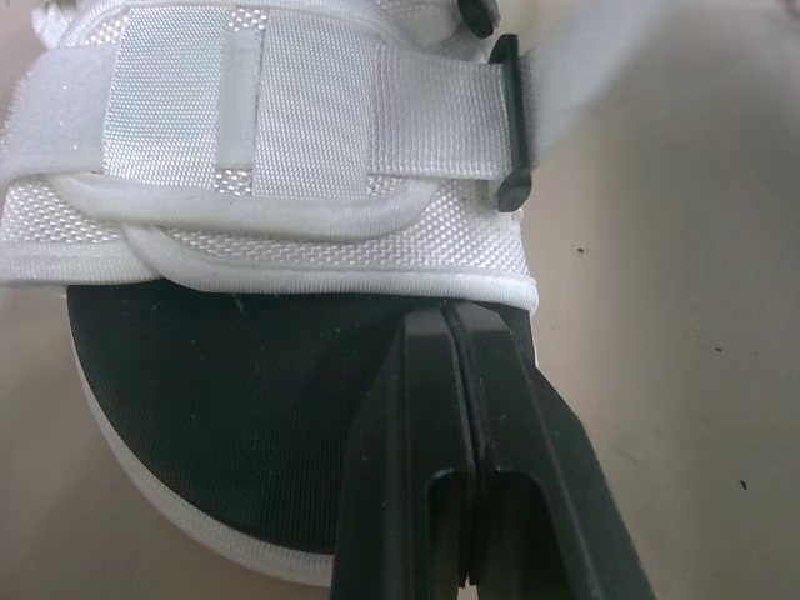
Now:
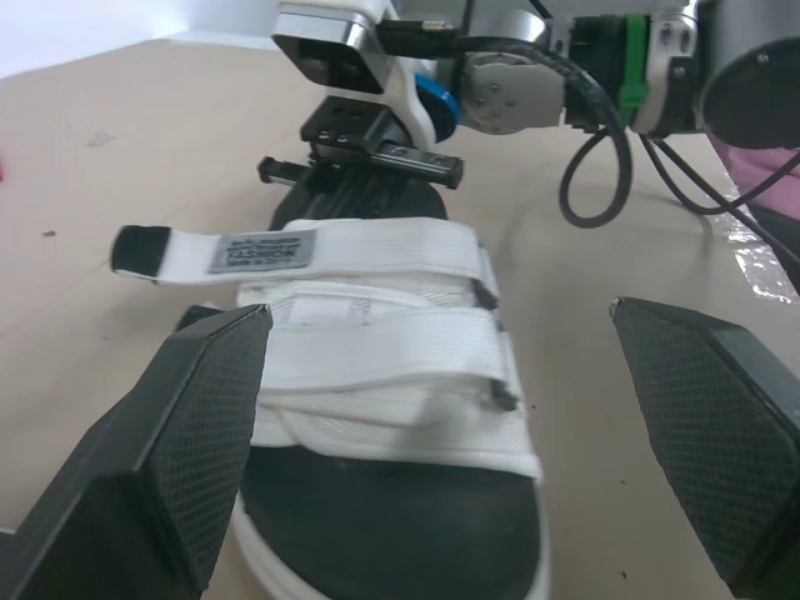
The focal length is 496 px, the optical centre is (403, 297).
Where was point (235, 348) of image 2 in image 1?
on the gripper
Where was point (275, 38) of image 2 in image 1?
out of view
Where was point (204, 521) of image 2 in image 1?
on the gripper
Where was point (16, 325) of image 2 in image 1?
out of view
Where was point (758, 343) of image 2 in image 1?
on the gripper
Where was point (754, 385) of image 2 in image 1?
on the gripper
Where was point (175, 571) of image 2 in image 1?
on the gripper
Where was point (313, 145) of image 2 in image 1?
out of view
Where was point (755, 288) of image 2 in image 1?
out of view
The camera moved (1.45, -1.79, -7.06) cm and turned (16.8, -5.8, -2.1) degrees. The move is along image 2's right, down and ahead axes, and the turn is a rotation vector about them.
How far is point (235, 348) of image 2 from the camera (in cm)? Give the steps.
Same point in image 1: it moves with the camera, so can't triangulate
Estimated depth ≈ 8.1 cm
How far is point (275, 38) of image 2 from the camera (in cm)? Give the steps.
Same point in image 1: out of view, so can't triangulate
Estimated depth ≈ 20.4 cm
